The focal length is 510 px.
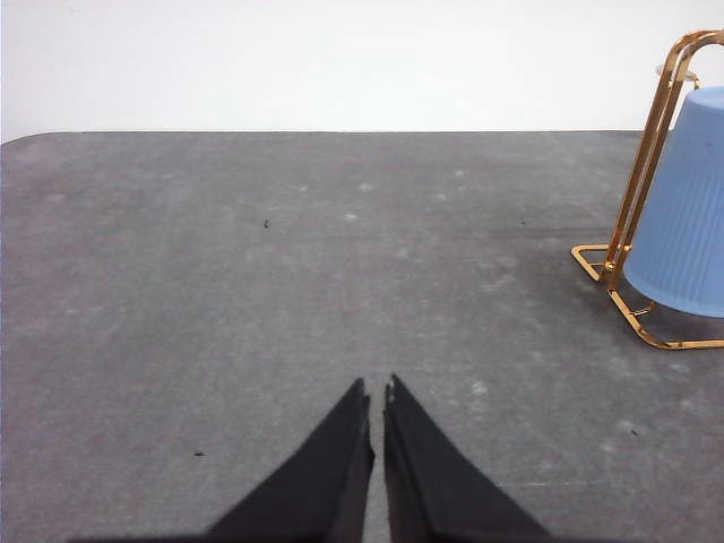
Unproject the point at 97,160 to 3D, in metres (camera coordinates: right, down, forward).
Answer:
(-0.329, -0.131, 0.611)

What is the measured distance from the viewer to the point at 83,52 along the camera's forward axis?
0.655 meters

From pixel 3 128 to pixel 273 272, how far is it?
55.1 centimetres

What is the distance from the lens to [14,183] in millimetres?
544

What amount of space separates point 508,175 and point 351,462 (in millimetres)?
542

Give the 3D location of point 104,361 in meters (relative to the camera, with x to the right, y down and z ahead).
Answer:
(-0.163, 0.055, 0.311)

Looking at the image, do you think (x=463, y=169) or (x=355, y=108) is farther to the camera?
(x=355, y=108)

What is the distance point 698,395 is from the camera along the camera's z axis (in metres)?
0.295

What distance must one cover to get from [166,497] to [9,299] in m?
0.225

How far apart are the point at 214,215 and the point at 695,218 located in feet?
1.269

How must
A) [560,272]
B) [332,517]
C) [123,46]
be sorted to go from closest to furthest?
[332,517] < [560,272] < [123,46]

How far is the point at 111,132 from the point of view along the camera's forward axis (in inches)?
27.64

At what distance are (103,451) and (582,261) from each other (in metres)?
0.356

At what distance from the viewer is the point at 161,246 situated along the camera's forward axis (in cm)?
43.4

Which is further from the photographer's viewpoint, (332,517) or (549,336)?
(549,336)

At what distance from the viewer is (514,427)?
0.892 feet

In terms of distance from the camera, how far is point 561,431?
0.270 metres

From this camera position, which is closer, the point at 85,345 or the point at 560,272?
the point at 85,345

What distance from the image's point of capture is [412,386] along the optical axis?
0.296 meters

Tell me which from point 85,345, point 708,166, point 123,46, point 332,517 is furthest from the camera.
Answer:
point 123,46

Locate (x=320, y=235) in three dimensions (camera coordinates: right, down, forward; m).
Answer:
(-0.050, -0.031, 0.456)

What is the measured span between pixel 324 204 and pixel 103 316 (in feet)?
0.758

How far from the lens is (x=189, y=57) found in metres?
0.665
